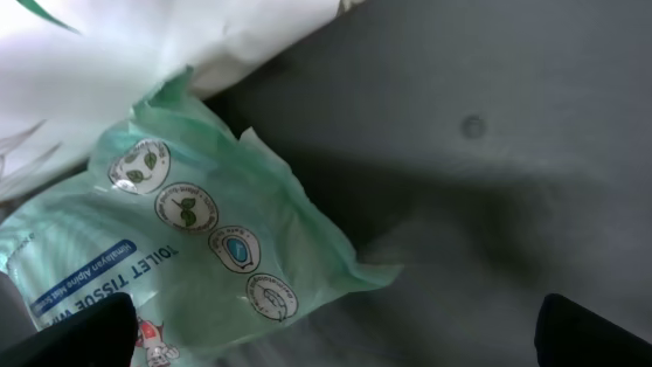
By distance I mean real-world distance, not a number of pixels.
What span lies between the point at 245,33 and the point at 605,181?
0.104 meters

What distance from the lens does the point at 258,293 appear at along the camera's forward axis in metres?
0.099

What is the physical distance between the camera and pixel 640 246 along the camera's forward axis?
4.08 inches

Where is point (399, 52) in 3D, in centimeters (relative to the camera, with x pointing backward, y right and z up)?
(-10.6, 2.0, 3.7)

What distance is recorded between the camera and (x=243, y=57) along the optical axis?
0.330 ft

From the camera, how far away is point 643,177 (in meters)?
0.100

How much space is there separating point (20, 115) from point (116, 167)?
0.024m

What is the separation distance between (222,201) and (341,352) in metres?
0.069

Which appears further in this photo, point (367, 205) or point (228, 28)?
point (367, 205)

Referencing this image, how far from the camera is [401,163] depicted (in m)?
0.112

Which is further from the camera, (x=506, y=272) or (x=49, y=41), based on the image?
(x=506, y=272)

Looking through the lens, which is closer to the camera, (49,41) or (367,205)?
(49,41)

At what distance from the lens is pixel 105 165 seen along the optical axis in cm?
9.9

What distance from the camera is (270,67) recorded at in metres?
0.112

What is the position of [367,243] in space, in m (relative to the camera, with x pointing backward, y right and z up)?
(-0.119, 0.013, -0.019)

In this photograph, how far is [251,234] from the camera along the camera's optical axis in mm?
97

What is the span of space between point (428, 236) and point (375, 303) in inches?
1.11

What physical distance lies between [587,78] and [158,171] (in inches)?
4.49

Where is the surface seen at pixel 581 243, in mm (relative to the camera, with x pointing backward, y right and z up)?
(-107, 73, -17)

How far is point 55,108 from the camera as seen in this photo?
93 millimetres

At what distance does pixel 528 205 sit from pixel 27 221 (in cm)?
14.6
